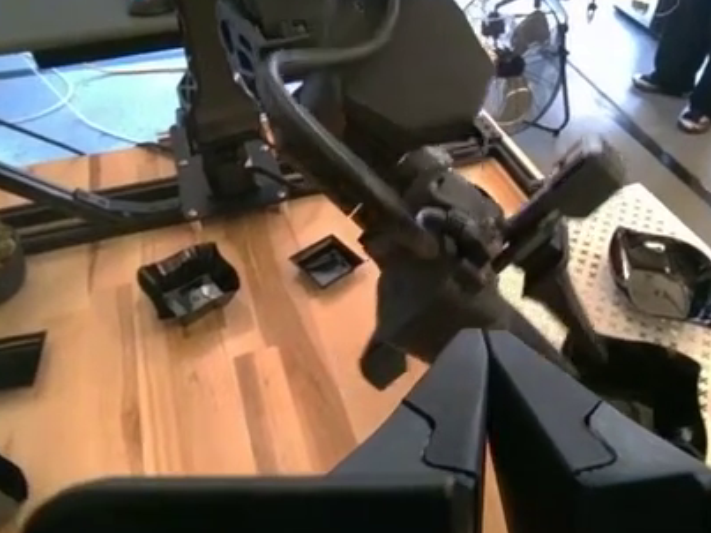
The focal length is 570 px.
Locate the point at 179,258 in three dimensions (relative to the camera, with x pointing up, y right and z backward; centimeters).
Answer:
(0.9, -18.5, -64.2)

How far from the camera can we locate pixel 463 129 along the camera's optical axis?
0.223 metres

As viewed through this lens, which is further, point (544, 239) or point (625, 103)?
point (625, 103)

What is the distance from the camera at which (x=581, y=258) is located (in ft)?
1.482

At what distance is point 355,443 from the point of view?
519 mm

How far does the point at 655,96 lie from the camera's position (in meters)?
2.606

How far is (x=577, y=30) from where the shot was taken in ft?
10.158

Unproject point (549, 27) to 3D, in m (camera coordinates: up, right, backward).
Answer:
(0.953, 0.771, -2.162)

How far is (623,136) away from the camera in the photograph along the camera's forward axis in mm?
2372

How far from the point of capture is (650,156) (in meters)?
2.278

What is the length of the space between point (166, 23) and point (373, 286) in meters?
0.646

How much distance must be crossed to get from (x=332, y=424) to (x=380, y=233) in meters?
0.302

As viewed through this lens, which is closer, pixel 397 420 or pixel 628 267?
pixel 397 420

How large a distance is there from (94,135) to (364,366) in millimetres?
2347

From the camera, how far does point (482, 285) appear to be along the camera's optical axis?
23.9cm

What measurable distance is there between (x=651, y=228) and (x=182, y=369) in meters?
0.462

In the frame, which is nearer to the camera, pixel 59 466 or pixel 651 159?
pixel 59 466

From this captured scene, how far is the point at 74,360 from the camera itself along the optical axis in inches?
23.64

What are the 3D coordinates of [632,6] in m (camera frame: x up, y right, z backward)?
(1.563, 1.655, -3.176)

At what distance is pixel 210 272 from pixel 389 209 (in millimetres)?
412

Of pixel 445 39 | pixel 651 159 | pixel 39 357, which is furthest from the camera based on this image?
pixel 651 159

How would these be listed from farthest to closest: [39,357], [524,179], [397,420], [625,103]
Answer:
[625,103]
[524,179]
[39,357]
[397,420]

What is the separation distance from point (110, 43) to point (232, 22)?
80.5 centimetres
